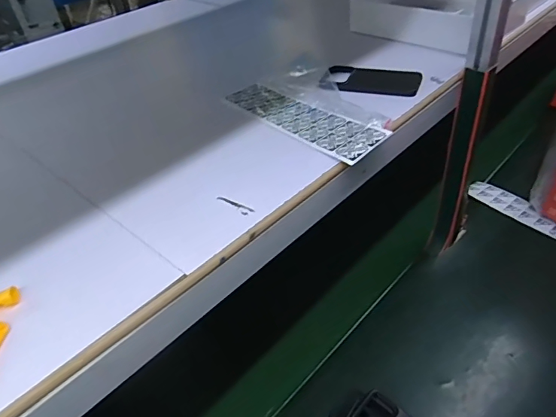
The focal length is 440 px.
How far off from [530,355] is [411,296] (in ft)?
0.786

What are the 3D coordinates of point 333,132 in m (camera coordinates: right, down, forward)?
(0.081, -0.111, 0.632)

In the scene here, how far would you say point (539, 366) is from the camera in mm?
789

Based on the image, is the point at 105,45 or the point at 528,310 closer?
the point at 528,310

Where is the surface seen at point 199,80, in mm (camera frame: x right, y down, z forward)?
(-258, -423, 1462)

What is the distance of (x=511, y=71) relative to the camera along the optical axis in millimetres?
1180

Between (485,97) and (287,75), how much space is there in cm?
36.4

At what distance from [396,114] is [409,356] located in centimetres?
46.3

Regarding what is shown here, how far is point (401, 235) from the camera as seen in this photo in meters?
0.925

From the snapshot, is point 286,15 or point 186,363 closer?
point 186,363

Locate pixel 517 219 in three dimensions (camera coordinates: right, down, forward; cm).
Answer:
(61.7, 2.8, 110.1)

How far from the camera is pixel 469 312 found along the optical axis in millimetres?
896

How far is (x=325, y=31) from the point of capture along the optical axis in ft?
4.683

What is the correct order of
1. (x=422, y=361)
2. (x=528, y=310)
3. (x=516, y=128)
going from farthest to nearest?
(x=516, y=128), (x=528, y=310), (x=422, y=361)

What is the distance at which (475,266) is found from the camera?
1019 mm

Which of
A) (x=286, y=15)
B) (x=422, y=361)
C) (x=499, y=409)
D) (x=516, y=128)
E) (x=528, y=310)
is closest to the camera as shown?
(x=499, y=409)

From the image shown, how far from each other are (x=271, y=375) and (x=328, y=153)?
52.1cm

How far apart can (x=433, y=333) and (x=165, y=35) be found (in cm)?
111.4

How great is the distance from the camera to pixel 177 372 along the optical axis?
2.791 ft

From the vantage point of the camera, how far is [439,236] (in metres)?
0.960

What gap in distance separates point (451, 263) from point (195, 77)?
986 millimetres

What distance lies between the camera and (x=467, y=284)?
3.125 ft

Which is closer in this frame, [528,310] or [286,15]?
[528,310]
